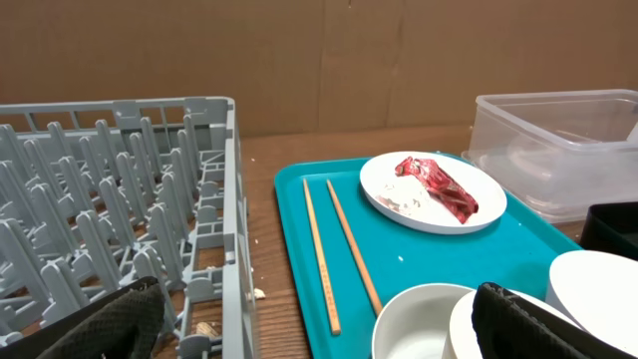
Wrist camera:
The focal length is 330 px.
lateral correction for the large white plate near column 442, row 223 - Right
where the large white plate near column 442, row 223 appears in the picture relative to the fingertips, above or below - Above
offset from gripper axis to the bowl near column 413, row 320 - 7.1 centimeters to the right, 13.2 centimeters down
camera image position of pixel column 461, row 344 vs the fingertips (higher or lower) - Lower
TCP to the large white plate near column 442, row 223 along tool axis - 25.1 centimeters
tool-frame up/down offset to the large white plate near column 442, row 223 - 14.3 centimeters down
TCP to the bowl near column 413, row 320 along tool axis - 10.4 centimeters
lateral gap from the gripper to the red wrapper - 16.3 centimeters to the right
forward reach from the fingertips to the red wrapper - 31.6 centimeters
